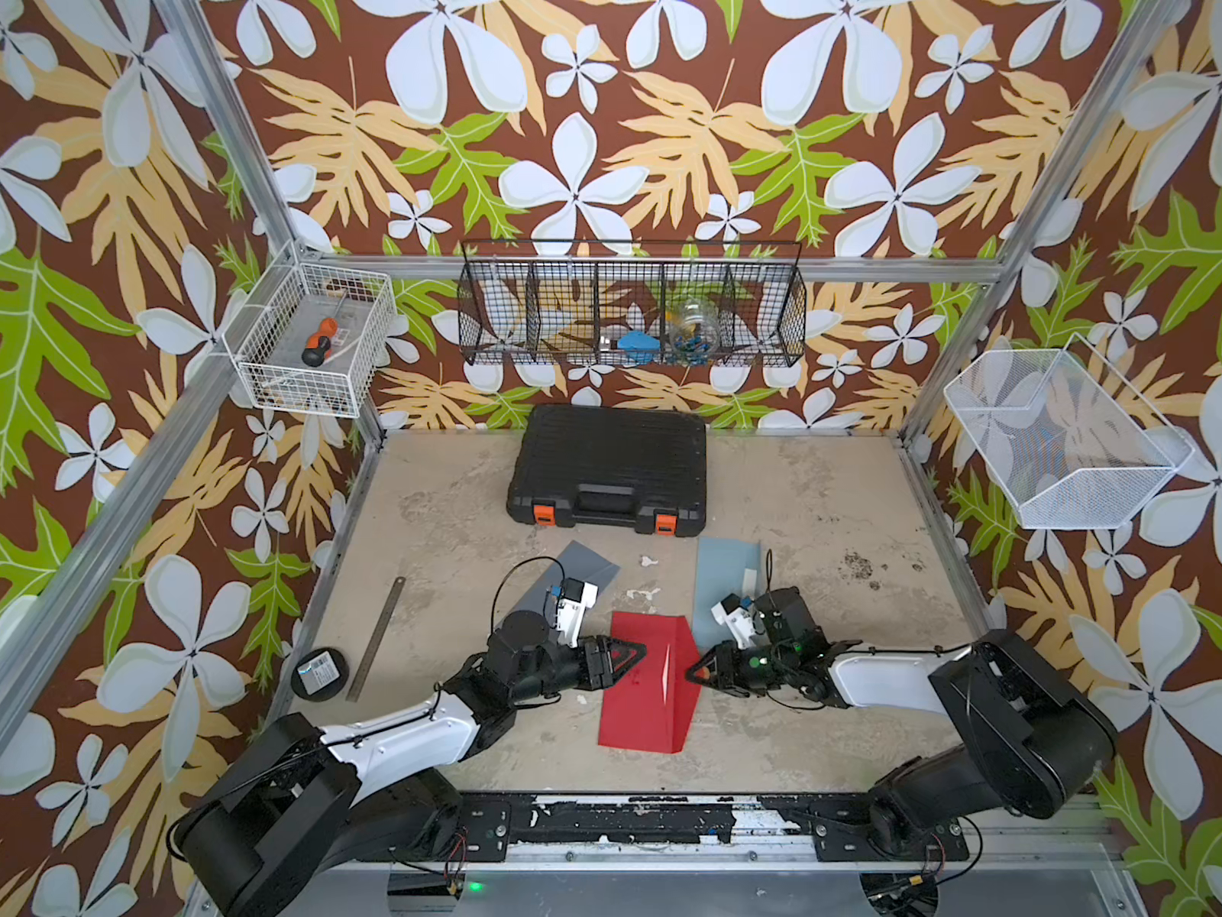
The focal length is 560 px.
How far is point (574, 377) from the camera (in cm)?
116.9
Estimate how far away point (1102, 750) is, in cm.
45.2
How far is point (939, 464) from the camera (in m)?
1.18
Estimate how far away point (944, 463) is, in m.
1.17
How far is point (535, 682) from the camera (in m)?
0.70
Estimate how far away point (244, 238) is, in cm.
83.7
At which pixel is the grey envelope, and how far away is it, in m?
(579, 563), 1.032 m
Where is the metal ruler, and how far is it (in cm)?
(379, 633), 94.1 cm
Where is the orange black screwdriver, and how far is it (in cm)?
(318, 347), 81.2 cm
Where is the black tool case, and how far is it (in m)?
(581, 465), 1.101 m
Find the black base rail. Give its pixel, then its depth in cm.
(567, 827), 76.5 cm
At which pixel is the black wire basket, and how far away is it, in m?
(548, 302), 0.998 m
